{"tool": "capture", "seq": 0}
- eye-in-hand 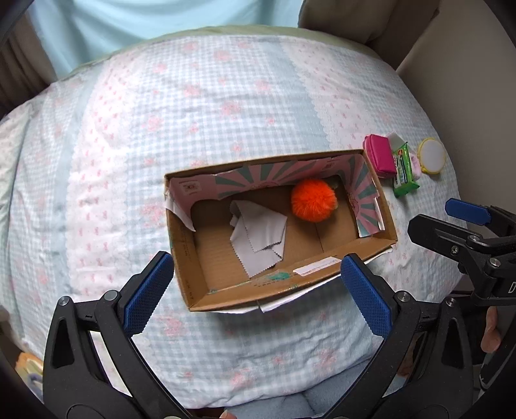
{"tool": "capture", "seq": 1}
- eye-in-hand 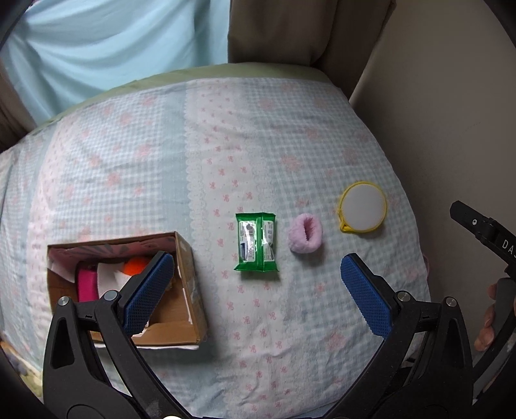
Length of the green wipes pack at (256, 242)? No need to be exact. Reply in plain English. Estimated 11 centimeters.
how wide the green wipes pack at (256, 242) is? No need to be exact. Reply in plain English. It measures about 7 centimeters.
